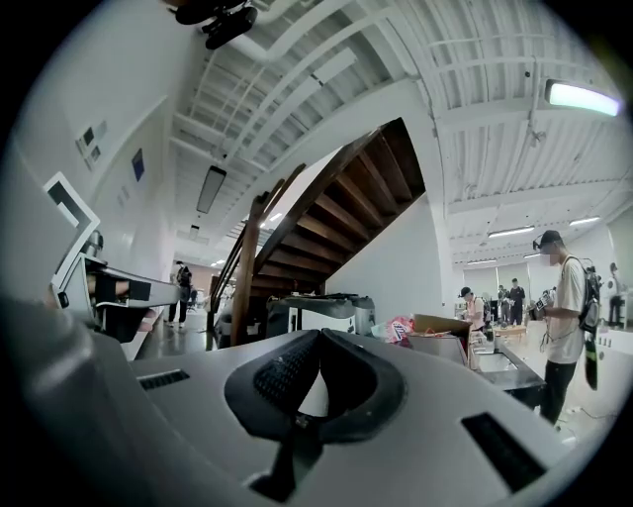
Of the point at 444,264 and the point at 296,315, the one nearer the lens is the point at 296,315.
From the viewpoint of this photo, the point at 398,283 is 1.93 m away.
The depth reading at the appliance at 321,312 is 1.01 m.
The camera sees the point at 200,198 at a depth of 1.83 m.
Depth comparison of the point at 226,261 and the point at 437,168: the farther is the point at 226,261.
